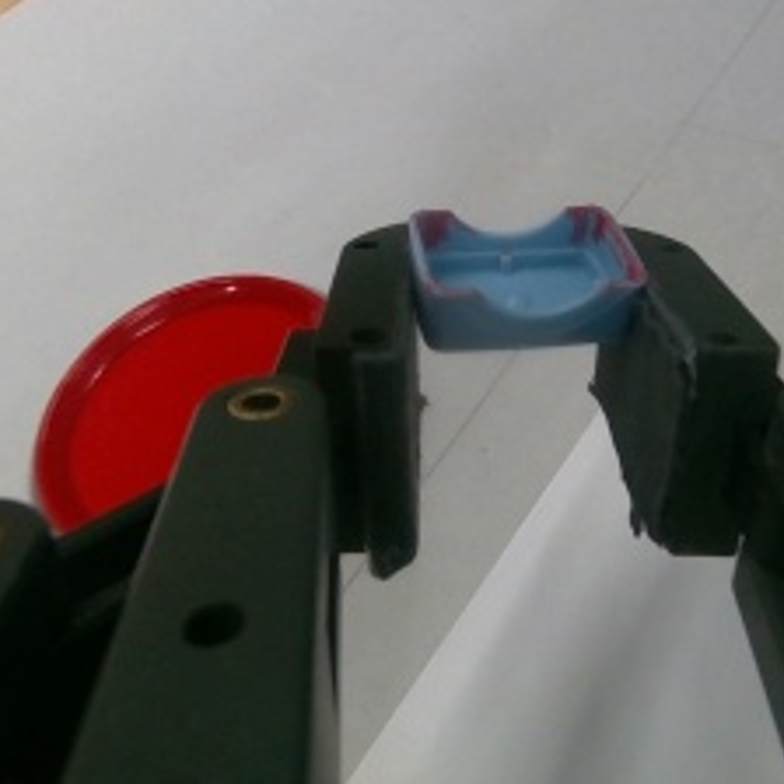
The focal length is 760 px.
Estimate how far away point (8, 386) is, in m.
0.201
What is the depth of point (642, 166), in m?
0.213
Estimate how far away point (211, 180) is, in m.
0.239
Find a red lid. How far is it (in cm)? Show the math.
Pixel: (204, 337)
Edges: (43, 497), (263, 277)
Size in pixels = √((263 - 43)² + (497 - 277)²) = 311 px
Real size ≈ 6.9 cm
Depth = focal length · real size / size in pixels = 760 · 6.9 / 311 = 16.9 cm
